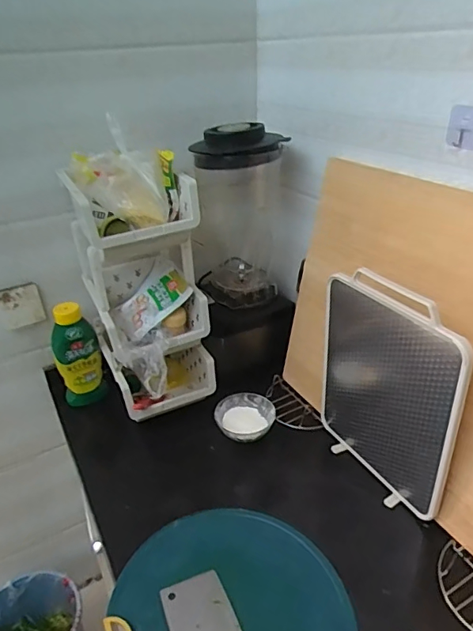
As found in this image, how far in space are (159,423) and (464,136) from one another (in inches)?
31.79

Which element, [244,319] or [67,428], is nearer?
[67,428]

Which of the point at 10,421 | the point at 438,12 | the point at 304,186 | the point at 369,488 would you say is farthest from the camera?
the point at 10,421

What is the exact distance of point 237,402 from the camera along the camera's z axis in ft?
3.400

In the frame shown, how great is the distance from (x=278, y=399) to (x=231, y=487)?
0.234 metres

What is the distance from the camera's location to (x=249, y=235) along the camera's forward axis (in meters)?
1.107

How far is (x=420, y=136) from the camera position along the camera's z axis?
0.757 metres

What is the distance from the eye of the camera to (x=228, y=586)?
71.1 centimetres

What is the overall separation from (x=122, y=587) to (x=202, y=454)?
15.13 inches

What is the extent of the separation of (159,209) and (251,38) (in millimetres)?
583

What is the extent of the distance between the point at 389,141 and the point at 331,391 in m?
0.493

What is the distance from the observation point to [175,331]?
3.239 feet

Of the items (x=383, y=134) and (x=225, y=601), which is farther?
(x=383, y=134)

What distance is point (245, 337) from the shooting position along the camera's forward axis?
1.131m

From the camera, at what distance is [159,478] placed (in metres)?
1.061

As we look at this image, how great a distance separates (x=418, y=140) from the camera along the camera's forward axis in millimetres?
762

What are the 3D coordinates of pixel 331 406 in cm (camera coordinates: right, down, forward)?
(19.8, 19.0, 100.1)

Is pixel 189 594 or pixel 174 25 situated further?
pixel 174 25

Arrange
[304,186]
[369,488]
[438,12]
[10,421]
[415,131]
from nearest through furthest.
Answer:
1. [438,12]
2. [415,131]
3. [369,488]
4. [304,186]
5. [10,421]

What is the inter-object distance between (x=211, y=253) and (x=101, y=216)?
0.306 metres

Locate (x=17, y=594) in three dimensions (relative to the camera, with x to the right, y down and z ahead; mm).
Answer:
(-565, 720, 1245)

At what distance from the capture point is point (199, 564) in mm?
744

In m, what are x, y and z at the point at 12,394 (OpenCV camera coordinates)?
(-0.549, 0.193, 1.179)
